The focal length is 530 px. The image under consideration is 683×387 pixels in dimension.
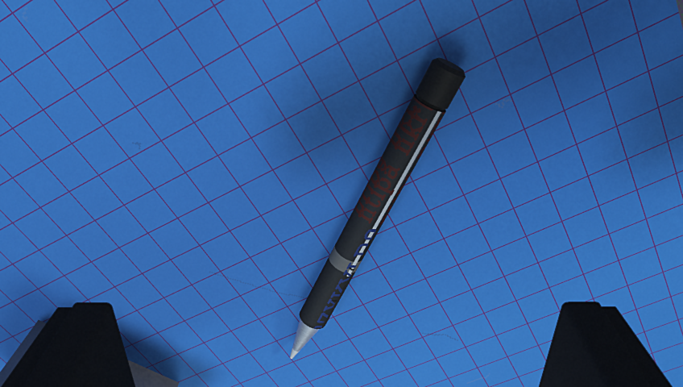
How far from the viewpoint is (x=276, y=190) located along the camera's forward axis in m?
0.15

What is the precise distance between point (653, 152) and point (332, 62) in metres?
0.09

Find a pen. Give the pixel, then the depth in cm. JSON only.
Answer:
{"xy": [379, 194], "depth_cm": 14.4}

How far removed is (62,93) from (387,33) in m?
0.09

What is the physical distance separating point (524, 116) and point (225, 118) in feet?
0.27

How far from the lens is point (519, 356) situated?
185mm

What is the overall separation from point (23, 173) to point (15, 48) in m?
0.04

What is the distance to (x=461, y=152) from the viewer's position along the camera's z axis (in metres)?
0.15

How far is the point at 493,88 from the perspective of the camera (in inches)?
5.49

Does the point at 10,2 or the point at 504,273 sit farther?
the point at 504,273

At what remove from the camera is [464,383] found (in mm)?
191

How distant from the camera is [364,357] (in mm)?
185

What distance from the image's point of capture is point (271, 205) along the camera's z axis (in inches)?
6.16

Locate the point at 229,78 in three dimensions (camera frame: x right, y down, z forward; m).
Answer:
(-0.029, -0.030, 0.138)

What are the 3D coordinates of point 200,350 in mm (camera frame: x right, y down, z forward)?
(-49, 54, 184)

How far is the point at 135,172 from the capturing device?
15.1 cm

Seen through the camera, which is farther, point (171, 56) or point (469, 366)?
point (469, 366)

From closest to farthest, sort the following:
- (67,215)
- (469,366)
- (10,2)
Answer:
(10,2)
(67,215)
(469,366)
